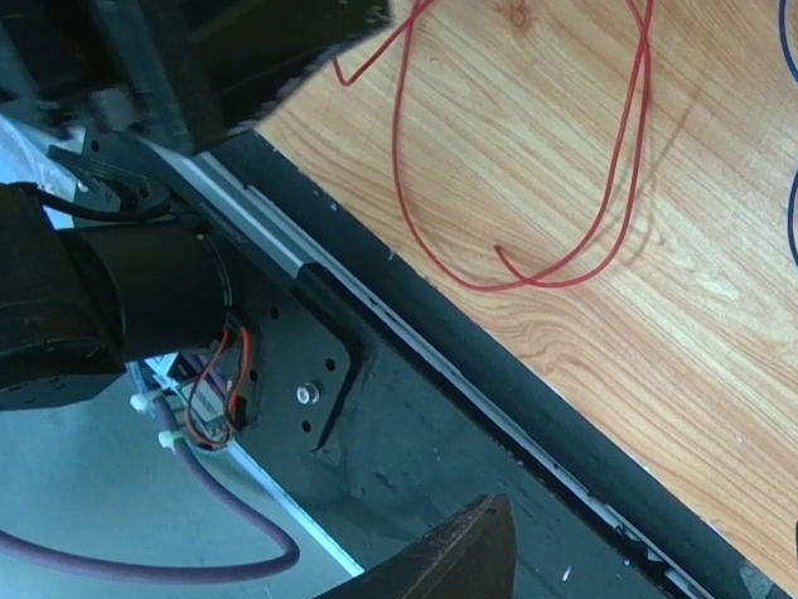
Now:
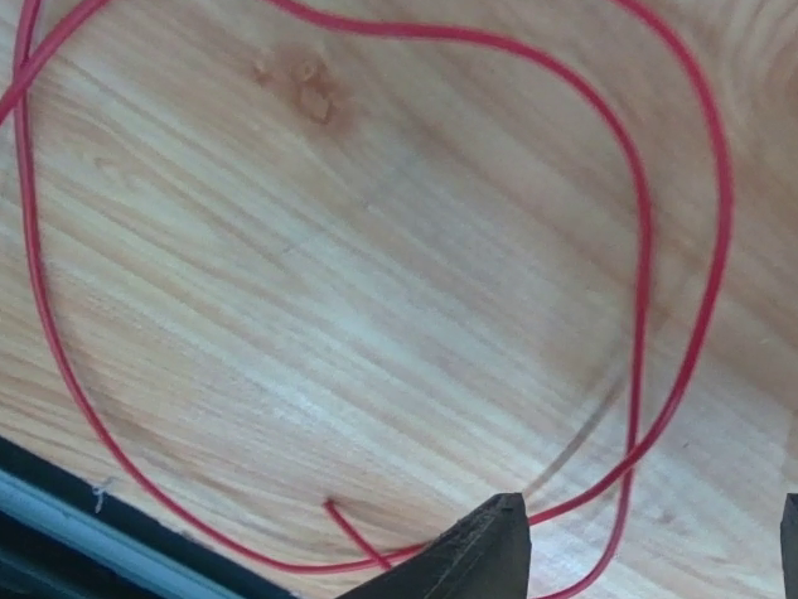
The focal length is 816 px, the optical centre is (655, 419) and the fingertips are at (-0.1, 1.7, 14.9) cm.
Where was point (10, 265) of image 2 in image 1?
[385, 117]
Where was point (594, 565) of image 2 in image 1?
[604, 260]
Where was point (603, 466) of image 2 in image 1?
[628, 205]
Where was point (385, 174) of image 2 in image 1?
[542, 48]
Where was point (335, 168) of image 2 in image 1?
[523, 48]
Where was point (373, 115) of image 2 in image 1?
[540, 20]
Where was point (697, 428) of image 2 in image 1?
[675, 175]
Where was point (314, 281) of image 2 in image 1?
[507, 109]
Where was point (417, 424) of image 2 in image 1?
[544, 189]
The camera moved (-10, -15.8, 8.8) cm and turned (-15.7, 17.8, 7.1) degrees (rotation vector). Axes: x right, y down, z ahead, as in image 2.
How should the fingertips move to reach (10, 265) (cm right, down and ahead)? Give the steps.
Match in image 1: (385, 117)
Lens distortion: small
With the camera's turn undone = (385, 117) rotated by (15.7, -17.8, -7.1) degrees = (-96, -204)
Disparity in y = -204 - 265 = -469 px
Pixels from centre = -204 - 419 = -623 px
Depth = (focal length * move down - pixels from centre * move ahead) / disparity = (816 * (-15.8) - (-623) * 8.8) / (-469) = (-12892.8 - (-5482.4)) / (-469) = -7410.4 / (-469) = 15.8 cm
Right of the camera ~ -12.7 cm
Down from the camera ~ -3.0 cm
From the fingertips = (right, down, depth) - fingertips = (-12.7, -3.0, 15.8) - (-0.1, 1.7, 14.9) = (-12.6, -4.7, 0.9) cm
Between the fingers? no
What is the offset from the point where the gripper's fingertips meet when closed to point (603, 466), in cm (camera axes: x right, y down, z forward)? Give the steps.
Match in image 1: (628, 205)
Lens distortion: small
With the camera's turn undone = (628, 205) rotated by (15.7, -17.8, -7.1) degrees = (292, -64)
Disparity in y = -64 - 466 = -530 px
Pixels from centre = -64 - 419 = -483 px
Depth = (focal length * move down - pixels from centre * move ahead) / disparity = (816 * (-15.8) - (-483) * 8.8) / (-530) = (-12892.8 - (-4250.4)) / (-530) = -8642.4 / (-530) = 16.3 cm
Right of the camera = (x - centre x) * depth / focal length = (603 - 655) * 16.3 / 816 = -1.0 cm
Down from the camera = (y - centre y) * depth / focal length = (466 - 419) * 16.3 / 816 = 0.9 cm
From the fingertips = (right, down, depth) - fingertips = (-1.0, 0.9, 16.3) - (-0.1, 1.7, 14.9) = (-0.9, -0.8, 1.4) cm
Between the fingers? maybe
